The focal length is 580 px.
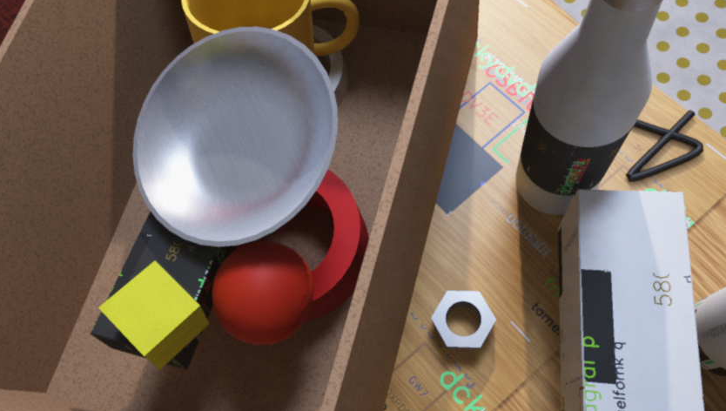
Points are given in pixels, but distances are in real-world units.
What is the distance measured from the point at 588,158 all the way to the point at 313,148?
16.4cm

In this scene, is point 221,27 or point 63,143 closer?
point 63,143

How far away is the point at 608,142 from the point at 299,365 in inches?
10.17

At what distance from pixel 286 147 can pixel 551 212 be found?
0.208 meters

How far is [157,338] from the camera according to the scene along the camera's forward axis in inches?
11.51

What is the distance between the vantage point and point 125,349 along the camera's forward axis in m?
0.346

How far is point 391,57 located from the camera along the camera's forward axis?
1.668 feet

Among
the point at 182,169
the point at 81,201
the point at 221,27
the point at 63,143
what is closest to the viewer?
the point at 182,169

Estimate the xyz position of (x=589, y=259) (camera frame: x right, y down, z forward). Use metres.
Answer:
(0.136, 0.032, 0.349)

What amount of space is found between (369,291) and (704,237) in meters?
0.286

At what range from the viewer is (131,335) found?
0.292 meters

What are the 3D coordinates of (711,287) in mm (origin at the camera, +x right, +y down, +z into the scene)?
(244, 58, 408)

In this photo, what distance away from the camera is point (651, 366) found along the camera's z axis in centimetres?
32.4

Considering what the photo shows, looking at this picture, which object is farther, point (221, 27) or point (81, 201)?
point (221, 27)

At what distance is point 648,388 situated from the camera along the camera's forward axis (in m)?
0.320

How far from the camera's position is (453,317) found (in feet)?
1.394

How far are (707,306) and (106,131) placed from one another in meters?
0.440

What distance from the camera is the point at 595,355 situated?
0.330 m

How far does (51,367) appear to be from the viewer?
0.448 m

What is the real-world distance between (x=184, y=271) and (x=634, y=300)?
0.864ft

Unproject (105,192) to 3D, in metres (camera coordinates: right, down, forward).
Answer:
(-0.206, -0.011, 0.467)

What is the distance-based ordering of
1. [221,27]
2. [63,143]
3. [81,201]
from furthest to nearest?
[221,27], [81,201], [63,143]
